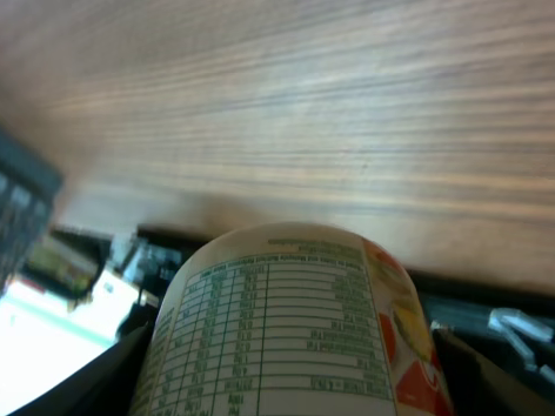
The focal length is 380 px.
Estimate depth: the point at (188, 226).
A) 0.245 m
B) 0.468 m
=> B)
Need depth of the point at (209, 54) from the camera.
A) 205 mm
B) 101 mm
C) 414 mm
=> A)
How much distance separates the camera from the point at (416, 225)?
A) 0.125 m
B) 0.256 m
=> B)
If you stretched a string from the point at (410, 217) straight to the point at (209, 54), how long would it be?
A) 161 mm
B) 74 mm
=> A)
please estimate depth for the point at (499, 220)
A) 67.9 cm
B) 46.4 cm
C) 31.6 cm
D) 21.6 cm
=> D)
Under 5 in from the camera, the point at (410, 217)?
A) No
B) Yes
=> A)
